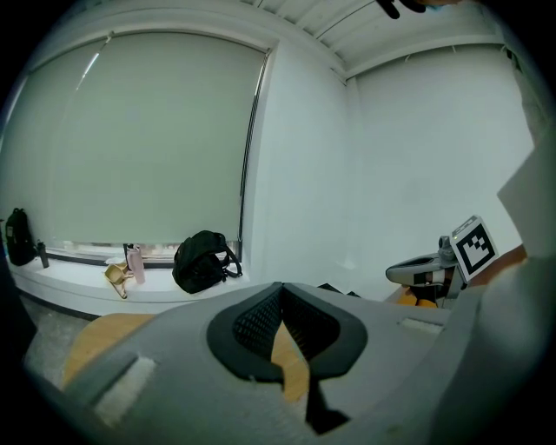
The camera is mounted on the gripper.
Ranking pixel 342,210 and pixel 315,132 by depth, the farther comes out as pixel 342,210.
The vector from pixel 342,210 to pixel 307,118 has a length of 38 inches.
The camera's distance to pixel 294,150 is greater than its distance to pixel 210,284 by 6 inches.
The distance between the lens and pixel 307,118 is 36 inches.
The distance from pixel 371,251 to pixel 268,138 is 52 inches.
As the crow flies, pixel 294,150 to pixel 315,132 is 12 inches.
